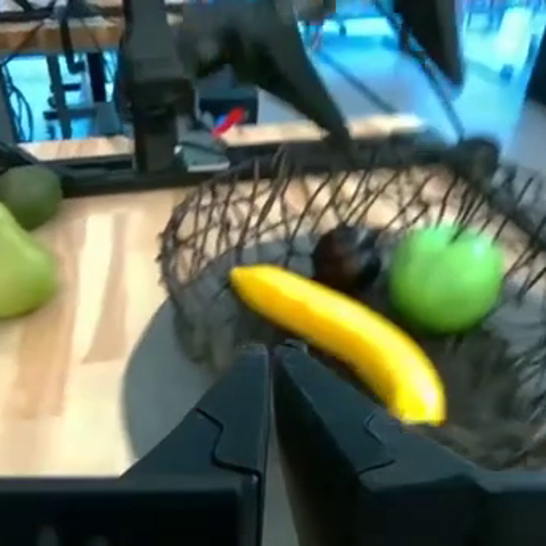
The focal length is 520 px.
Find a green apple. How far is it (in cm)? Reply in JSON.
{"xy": [448, 271], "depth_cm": 36.7}
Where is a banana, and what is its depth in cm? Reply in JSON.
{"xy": [300, 304], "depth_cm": 37.9}
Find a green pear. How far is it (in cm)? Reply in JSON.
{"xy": [8, 273], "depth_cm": 41.8}
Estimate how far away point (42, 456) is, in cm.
33.4
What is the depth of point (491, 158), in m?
0.639
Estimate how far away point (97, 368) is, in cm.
39.6
